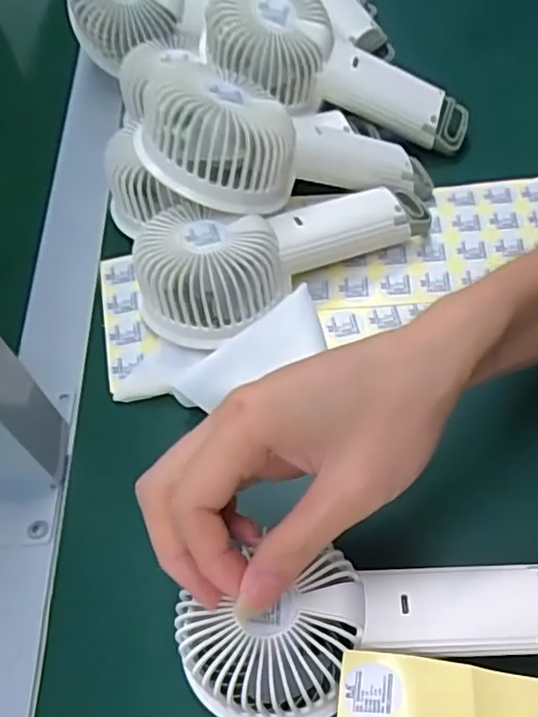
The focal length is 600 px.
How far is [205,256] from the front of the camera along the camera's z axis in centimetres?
37.7

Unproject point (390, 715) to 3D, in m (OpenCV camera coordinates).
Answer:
(0.046, 0.137, 0.201)

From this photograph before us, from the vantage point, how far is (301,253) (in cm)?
39.2

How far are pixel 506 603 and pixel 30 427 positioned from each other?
0.791ft

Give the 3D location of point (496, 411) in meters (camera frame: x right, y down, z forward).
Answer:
(0.128, 0.030, 0.326)

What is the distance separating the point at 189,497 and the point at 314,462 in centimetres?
4.8

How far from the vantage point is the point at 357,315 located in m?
0.389

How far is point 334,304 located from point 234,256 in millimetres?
65

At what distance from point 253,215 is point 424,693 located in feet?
0.945

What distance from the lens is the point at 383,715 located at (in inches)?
7.92

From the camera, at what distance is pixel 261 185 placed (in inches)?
15.84

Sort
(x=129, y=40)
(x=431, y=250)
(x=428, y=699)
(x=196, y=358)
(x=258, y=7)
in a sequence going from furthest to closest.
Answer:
(x=129, y=40) → (x=258, y=7) → (x=431, y=250) → (x=196, y=358) → (x=428, y=699)

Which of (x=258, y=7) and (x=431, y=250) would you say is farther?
(x=258, y=7)

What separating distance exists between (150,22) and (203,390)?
307 mm

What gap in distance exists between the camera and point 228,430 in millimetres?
220

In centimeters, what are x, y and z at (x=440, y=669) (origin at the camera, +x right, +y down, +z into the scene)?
(6.9, 12.5, 21.3)

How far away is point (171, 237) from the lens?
0.384 meters

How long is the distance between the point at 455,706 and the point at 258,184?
0.312 metres

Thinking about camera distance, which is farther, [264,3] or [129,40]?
[129,40]

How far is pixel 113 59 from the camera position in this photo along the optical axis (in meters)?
0.563

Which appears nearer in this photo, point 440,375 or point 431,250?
point 440,375

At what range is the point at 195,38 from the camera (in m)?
0.544

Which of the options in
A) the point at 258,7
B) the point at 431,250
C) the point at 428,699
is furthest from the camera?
the point at 258,7
